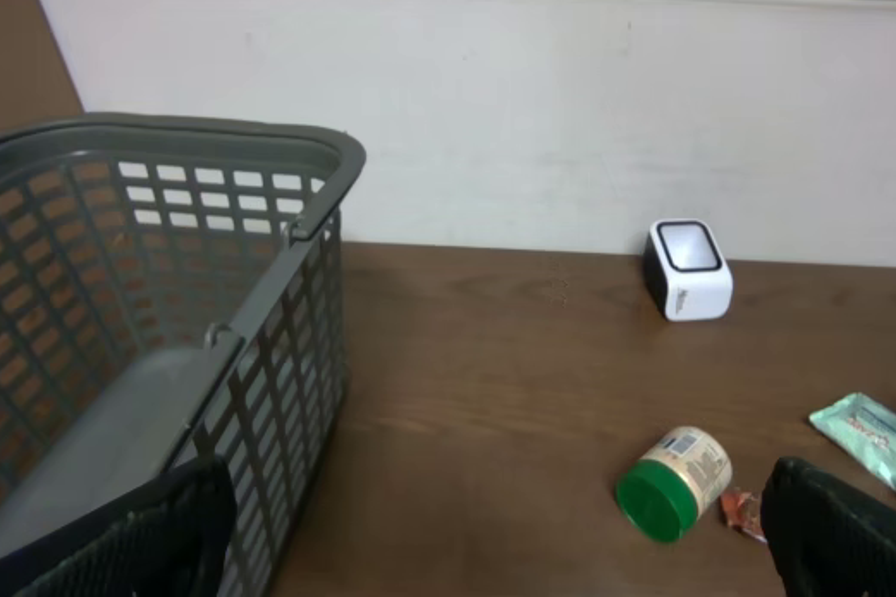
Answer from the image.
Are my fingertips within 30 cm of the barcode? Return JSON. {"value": false}
